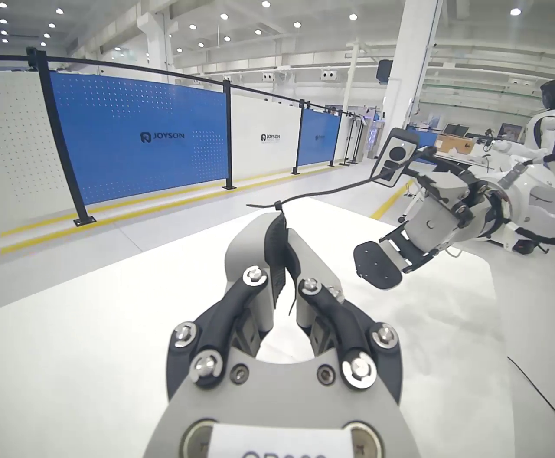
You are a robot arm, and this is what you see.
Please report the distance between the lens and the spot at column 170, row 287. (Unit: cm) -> about 33 centimetres
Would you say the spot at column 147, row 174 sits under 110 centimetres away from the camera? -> no
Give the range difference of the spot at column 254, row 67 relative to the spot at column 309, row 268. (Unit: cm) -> about 472 centimetres
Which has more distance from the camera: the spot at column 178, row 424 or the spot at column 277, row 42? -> the spot at column 277, row 42
